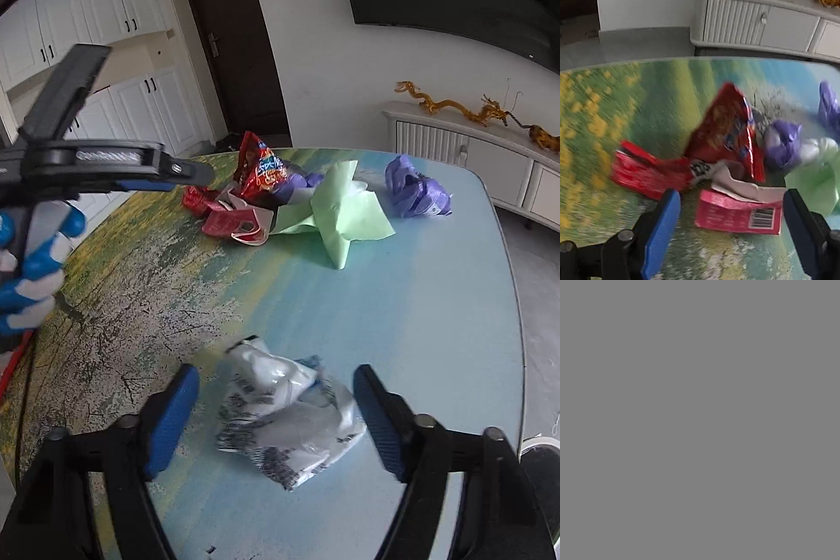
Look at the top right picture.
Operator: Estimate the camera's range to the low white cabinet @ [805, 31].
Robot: 92.5cm
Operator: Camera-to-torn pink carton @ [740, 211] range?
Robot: 16.5cm
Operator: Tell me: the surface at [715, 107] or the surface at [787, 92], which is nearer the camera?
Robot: The surface at [715, 107]
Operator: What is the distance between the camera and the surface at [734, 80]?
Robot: 29.1cm
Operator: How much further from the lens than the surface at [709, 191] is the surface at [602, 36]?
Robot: 103.6cm
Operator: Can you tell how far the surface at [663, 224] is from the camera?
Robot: 9.0cm
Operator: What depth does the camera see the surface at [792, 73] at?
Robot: 31.4cm
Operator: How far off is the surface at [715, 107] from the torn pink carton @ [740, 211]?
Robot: 8.6cm
